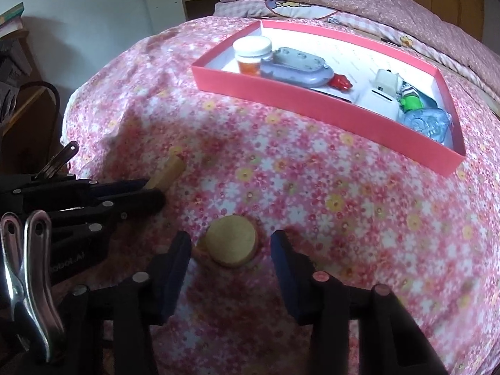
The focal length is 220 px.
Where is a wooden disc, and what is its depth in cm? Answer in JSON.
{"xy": [229, 245], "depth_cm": 11.9}
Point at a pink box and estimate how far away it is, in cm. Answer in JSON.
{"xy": [318, 100], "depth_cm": 15.4}
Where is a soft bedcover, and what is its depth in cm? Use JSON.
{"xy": [336, 208], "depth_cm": 13.0}
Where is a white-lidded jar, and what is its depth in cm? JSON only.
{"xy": [252, 51], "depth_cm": 18.4}
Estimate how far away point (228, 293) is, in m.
0.112
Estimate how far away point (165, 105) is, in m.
0.224
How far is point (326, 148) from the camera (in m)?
0.155
